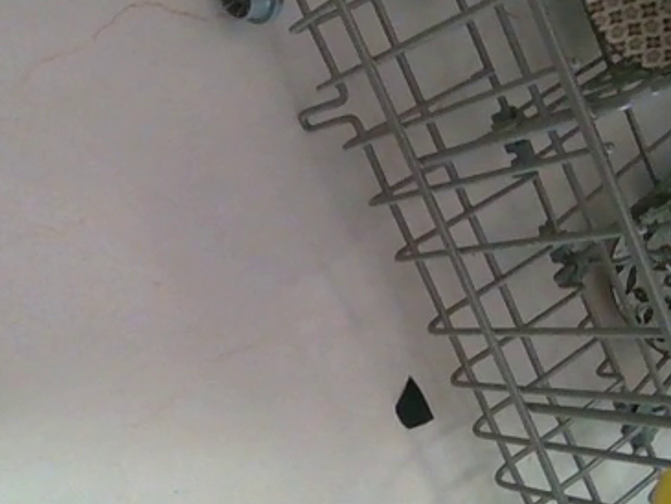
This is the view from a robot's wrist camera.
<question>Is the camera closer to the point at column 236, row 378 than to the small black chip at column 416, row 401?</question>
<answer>Yes</answer>
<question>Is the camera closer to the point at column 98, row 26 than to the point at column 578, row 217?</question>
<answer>Yes</answer>
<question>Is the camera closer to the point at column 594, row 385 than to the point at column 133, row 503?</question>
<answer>No</answer>
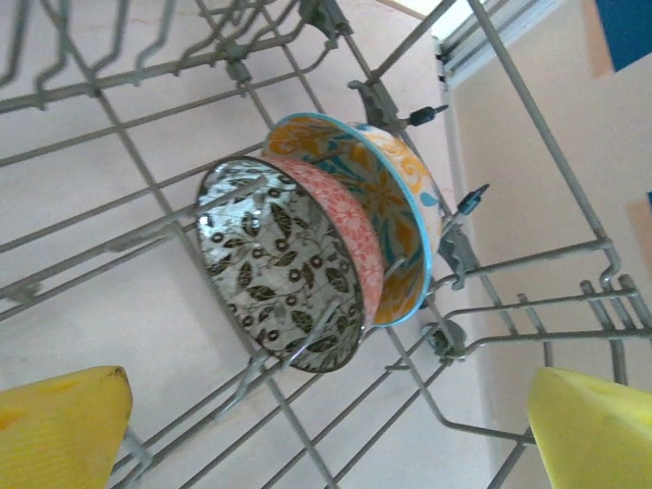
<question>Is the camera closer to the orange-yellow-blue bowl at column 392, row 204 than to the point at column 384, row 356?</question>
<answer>Yes</answer>
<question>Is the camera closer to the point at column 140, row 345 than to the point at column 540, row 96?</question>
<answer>Yes</answer>
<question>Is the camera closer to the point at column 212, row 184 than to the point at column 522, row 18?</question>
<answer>Yes</answer>
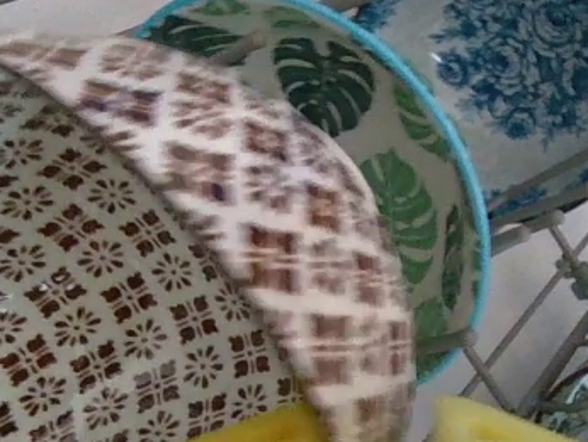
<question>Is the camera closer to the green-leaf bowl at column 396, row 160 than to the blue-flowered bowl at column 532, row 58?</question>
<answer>Yes</answer>
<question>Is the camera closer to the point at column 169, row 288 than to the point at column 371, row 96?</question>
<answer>Yes</answer>
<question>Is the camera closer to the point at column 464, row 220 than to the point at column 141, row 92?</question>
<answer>No</answer>
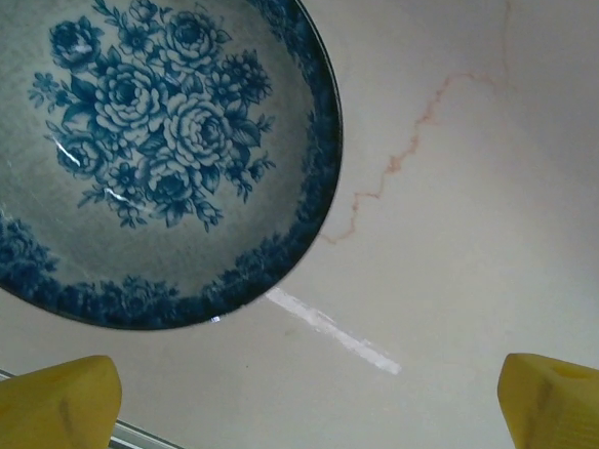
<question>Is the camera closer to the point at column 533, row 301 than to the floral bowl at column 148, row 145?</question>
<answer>No</answer>
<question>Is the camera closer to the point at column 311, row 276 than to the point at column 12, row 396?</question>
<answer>No</answer>
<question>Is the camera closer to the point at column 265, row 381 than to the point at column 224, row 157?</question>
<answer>No</answer>
